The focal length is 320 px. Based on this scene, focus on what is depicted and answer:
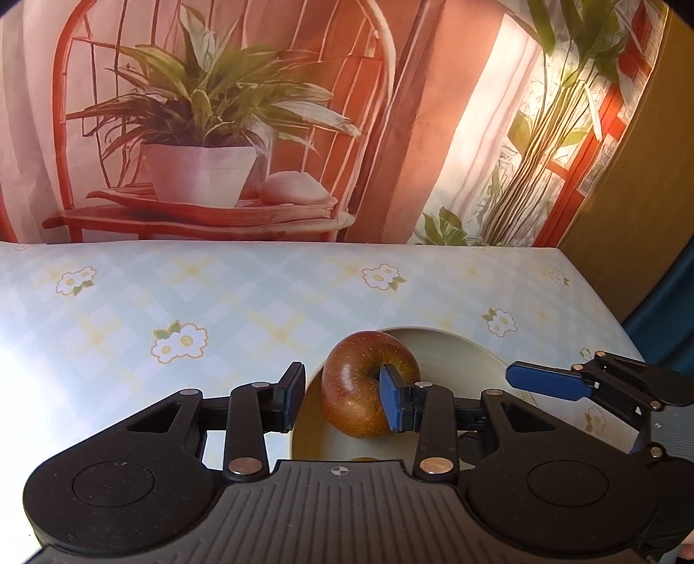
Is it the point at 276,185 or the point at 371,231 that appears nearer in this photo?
the point at 276,185

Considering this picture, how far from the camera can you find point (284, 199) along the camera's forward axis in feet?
1.293

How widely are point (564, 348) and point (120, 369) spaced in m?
0.435

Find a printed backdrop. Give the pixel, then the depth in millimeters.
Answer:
[216,130], 306 millimeters

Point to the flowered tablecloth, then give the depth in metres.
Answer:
(174, 303), 0.244 metres

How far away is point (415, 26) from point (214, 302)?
350 mm

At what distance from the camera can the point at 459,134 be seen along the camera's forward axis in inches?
15.24

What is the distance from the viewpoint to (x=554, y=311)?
35.3 cm

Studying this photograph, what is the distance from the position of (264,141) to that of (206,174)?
79 millimetres

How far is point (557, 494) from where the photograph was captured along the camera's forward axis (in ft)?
0.142

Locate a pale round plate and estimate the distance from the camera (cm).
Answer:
(455, 347), 24.8 cm

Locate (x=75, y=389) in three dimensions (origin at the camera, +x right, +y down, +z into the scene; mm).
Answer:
(-192, 70, 169)

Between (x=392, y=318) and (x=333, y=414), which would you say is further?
(x=392, y=318)

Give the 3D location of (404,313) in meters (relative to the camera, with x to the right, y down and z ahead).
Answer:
(0.058, 0.019, 0.294)

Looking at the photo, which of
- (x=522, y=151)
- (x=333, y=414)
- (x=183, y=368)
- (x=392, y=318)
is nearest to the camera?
(x=333, y=414)

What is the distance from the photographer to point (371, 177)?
0.409 m

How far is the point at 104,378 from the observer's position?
0.599 feet

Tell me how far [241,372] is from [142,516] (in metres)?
0.183

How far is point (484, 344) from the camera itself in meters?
0.288

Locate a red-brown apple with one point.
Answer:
(360, 391)

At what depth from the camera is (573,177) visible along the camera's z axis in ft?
1.572
